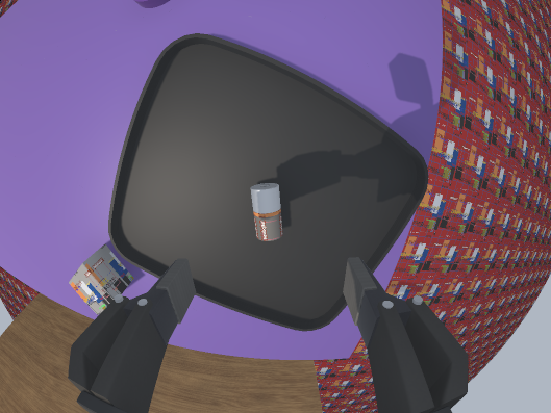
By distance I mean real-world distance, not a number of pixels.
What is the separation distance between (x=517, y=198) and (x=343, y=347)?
1862 mm

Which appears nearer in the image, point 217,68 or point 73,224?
point 217,68

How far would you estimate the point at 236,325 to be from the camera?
0.281m

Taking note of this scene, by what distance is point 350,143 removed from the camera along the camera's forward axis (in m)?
0.202

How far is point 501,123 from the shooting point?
0.800 metres

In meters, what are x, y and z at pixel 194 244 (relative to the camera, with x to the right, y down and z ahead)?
(-0.091, 0.042, 0.235)

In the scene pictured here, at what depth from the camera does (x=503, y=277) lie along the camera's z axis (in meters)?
1.209

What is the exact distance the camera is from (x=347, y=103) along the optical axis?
0.175 m

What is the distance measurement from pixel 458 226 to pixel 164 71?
149.8cm

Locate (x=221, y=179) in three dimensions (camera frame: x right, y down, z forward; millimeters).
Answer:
(-53, -27, 213)

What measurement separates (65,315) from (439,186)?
1730 millimetres

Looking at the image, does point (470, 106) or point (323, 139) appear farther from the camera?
point (470, 106)

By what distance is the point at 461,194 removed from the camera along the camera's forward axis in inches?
37.45

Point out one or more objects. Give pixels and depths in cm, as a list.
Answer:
- battery (267, 211): 19.6 cm
- tray (239, 142): 20.1 cm
- box (100, 279): 20.1 cm

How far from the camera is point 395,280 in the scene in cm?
111.8

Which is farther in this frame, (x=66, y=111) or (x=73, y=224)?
(x=73, y=224)

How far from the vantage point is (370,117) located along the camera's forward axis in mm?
179

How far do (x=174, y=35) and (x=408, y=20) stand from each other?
25.4 centimetres
